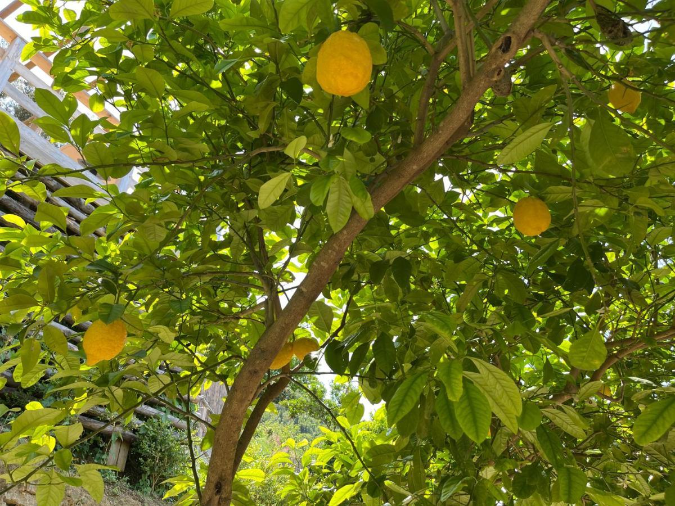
**Question:** The ripe lemon on branch @ (344, 64) — how wide is it in reality? In cm, please.
**Answer:** 6.9 centimeters

**Question:** Report the point-to-point distance between the green leaf @ (498, 392) and the ripe lemon on branch @ (344, 64). In cm, please.
**Answer:** 43.6 centimeters

**Question:** The green leaf @ (498, 392) — real length? In cm, please.
**Answer:** 10.3 centimeters

